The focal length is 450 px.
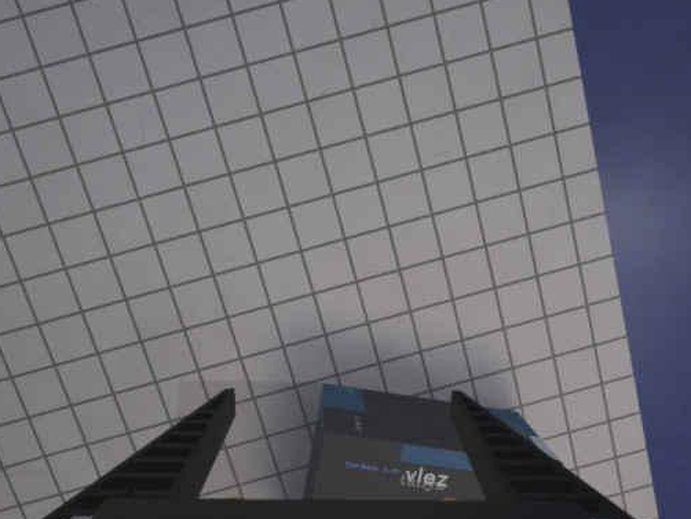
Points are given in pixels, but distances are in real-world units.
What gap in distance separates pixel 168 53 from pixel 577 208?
298mm

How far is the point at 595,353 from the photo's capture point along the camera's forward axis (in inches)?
13.22

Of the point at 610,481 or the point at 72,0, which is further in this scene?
the point at 610,481

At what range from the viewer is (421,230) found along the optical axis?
1.036ft

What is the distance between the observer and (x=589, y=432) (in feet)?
1.13

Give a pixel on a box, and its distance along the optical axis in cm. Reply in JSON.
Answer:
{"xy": [392, 448], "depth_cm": 26.6}

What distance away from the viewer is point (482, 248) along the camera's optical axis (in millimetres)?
320

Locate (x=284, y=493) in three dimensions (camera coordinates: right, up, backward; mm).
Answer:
(-47, -179, -341)

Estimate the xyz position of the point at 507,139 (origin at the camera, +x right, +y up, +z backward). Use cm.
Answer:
(11.2, 8.3, -30.9)

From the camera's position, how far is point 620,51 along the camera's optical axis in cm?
100.8

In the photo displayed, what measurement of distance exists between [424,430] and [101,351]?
23.1 centimetres

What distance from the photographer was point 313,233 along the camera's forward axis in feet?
1.02

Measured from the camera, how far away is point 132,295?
12.33 inches

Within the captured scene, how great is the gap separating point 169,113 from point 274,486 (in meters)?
0.28

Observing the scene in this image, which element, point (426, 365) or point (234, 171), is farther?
point (426, 365)

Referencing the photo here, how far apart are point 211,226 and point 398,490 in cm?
20.9

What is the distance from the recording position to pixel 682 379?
113.7 cm

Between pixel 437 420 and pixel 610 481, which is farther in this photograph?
pixel 610 481
